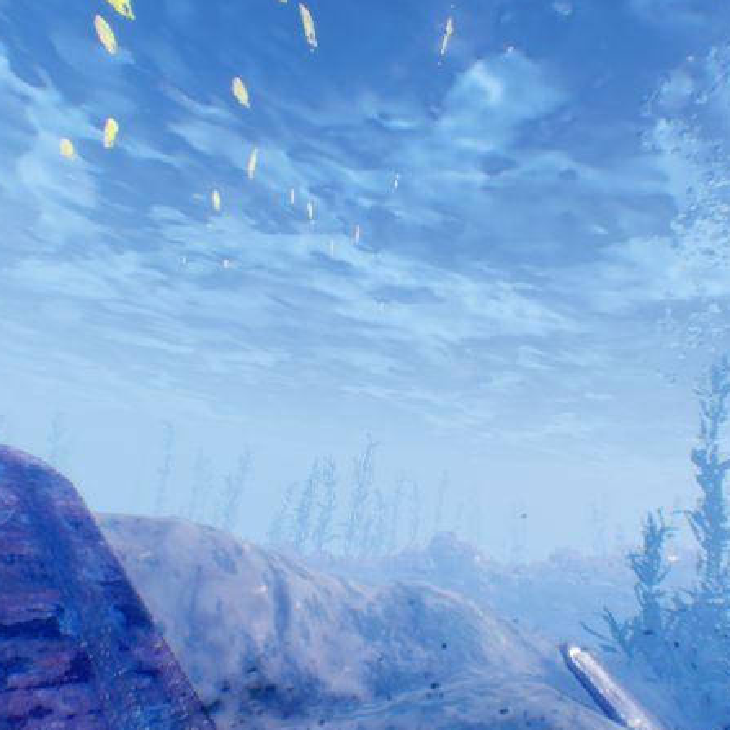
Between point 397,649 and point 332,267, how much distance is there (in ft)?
47.8

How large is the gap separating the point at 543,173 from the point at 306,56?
628 cm

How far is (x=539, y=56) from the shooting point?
1039 centimetres

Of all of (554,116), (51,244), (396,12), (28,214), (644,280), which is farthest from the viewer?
(51,244)

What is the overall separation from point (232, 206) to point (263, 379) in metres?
22.9

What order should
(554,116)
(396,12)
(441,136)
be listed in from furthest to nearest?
(441,136)
(554,116)
(396,12)

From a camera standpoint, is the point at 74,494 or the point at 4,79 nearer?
the point at 74,494

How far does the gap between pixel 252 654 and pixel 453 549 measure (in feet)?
55.9

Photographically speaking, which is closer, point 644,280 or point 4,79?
point 4,79

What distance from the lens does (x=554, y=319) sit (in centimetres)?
2143

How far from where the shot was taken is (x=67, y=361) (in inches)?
1679

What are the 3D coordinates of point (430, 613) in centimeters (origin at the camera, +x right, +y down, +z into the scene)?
(117, 444, 899)

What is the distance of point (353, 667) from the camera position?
7439 mm

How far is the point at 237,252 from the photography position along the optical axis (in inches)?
787

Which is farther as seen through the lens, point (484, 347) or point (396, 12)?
point (484, 347)

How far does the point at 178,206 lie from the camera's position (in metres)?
17.5

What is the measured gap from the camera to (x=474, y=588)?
2049 cm

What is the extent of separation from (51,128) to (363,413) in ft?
111

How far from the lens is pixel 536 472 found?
216 ft

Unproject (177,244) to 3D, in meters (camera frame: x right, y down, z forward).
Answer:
(-7.02, -4.45, 20.10)

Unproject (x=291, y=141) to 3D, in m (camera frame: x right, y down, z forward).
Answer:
(-1.84, -5.61, 13.74)

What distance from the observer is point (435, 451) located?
60.8m

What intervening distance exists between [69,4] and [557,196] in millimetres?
11732
